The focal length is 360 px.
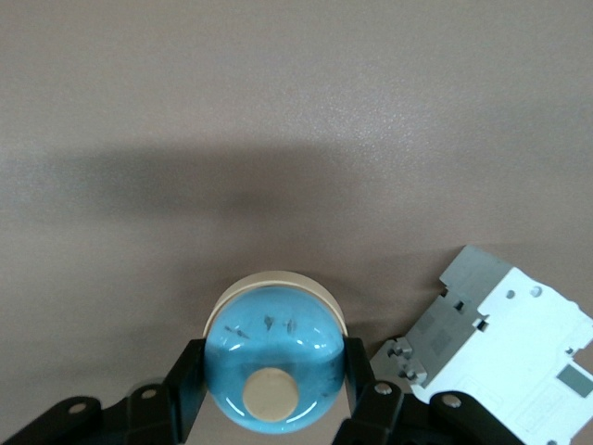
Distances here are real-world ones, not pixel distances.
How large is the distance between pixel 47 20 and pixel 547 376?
0.23 metres

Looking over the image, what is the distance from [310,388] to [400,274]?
63 mm

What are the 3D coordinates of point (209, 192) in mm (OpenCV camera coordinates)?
(-38, -13, 152)

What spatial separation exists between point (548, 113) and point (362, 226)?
9.0cm

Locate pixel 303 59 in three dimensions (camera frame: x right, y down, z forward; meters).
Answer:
(0.002, -0.066, 0.143)

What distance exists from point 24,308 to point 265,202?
12.0 cm

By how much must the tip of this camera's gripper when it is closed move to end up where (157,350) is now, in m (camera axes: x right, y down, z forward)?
(-0.055, -0.001, 0.001)

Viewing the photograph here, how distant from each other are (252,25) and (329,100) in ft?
0.14

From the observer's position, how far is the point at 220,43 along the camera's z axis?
0.465 ft

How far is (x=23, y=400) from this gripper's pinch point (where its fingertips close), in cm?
12.2

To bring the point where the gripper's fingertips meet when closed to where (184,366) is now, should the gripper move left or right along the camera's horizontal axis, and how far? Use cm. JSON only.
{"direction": "left", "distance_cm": 3.1}

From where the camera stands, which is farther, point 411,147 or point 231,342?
point 411,147

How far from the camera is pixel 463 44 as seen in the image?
5.62 inches

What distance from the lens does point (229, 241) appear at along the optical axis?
156 mm

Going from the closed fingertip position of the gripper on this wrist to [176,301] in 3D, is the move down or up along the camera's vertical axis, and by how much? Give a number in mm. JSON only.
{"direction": "up", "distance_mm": 25}

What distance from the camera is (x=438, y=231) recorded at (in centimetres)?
15.6

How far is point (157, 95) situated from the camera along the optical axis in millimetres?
145

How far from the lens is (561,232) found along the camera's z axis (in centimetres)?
15.7

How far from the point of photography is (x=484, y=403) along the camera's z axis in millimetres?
134

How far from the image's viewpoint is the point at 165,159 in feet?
0.49

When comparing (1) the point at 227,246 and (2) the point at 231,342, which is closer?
(2) the point at 231,342

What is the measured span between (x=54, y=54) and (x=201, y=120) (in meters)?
0.06

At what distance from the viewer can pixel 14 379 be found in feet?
0.55

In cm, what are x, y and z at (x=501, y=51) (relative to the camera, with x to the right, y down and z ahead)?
(8.2, -7.0, 14.3)

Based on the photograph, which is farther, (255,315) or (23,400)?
(23,400)
